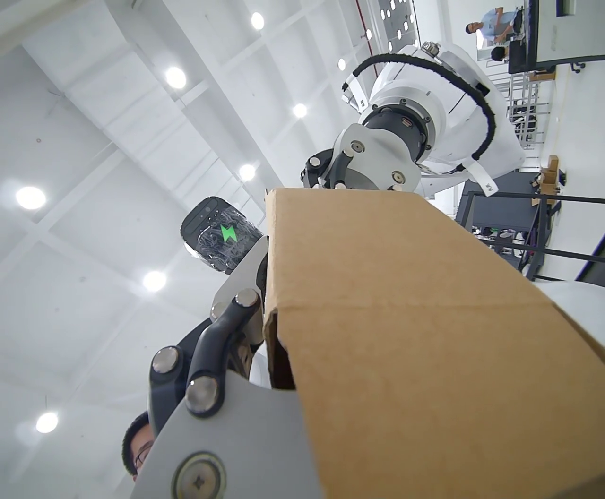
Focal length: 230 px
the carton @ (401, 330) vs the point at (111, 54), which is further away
The point at (111, 54), by depth.
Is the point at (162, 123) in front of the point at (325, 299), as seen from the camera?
No
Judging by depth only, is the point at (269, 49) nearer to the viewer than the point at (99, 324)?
No
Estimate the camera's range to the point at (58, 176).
2.42 m from the camera.
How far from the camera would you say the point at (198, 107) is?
The point at (198, 107) sits about 3.25 m away.
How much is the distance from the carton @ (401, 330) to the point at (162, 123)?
~3.64 m
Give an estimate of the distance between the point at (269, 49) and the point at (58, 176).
roughly 3.56 m
